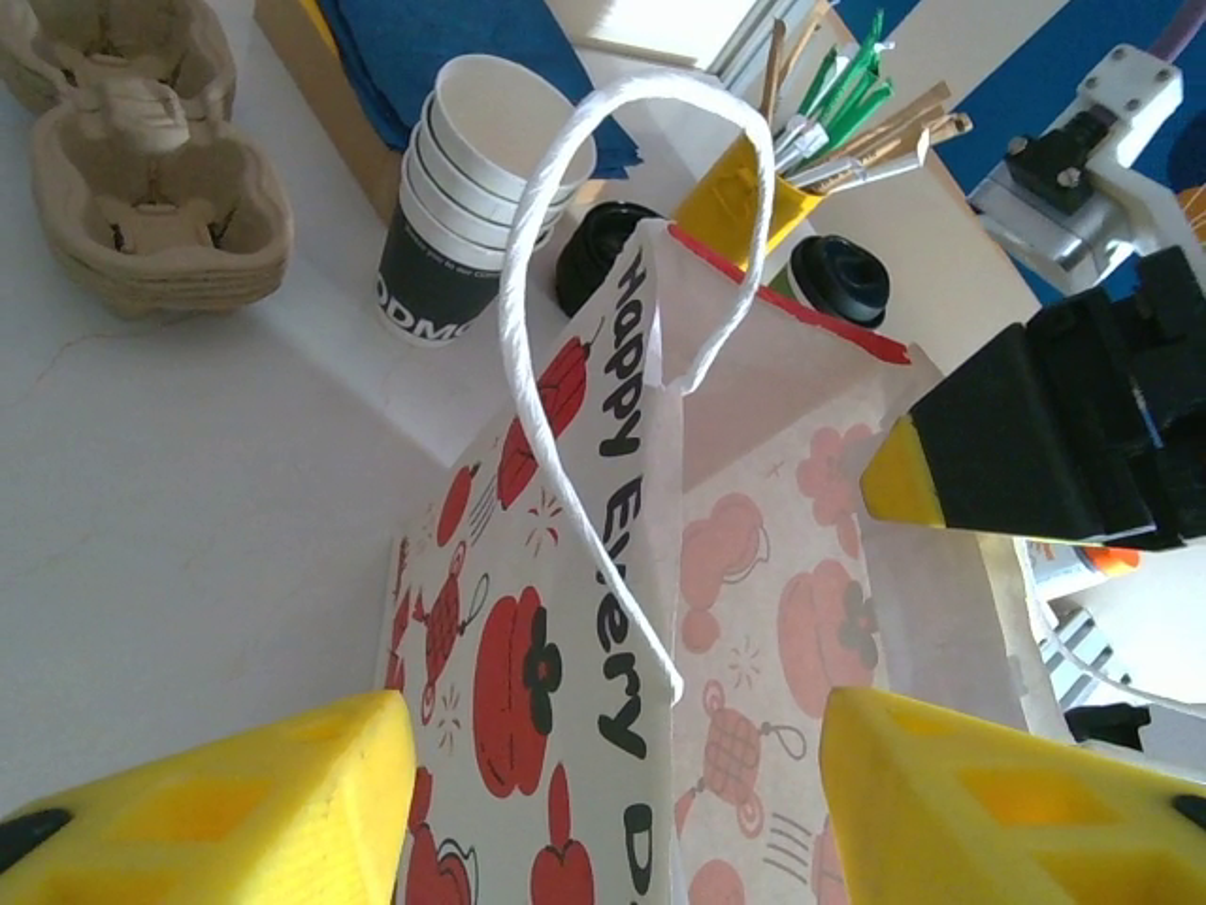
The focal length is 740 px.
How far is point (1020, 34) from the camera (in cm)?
68.3
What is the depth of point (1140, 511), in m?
0.18
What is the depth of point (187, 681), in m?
0.32
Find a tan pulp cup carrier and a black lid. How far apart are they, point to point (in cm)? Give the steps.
Tan pulp cup carrier: at (164, 215), depth: about 39.1 cm
Black lid: at (843, 281), depth: about 54.0 cm
Offset across the image: about 40.8 cm
Depth offset = 54.0 - 39.1 = 14.9 cm
Straight-line distance = sqrt(offset across the image^2 + depth offset^2) = sqrt(40.8^2 + 14.9^2) = 43.4 cm
